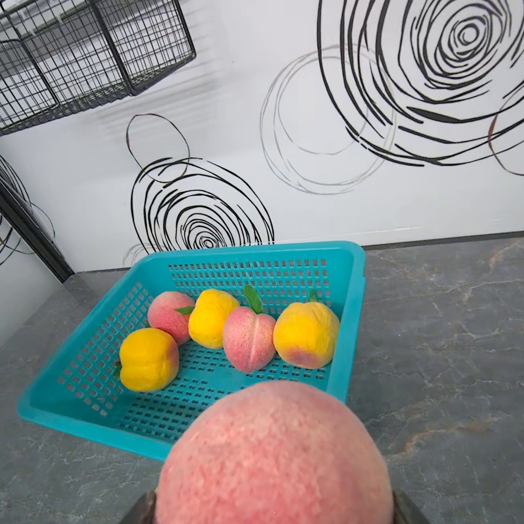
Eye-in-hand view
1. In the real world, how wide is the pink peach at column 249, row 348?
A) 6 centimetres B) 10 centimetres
A
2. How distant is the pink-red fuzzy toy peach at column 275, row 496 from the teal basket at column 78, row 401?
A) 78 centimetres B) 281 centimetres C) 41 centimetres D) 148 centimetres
C
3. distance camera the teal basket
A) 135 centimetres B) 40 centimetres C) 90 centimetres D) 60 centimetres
B
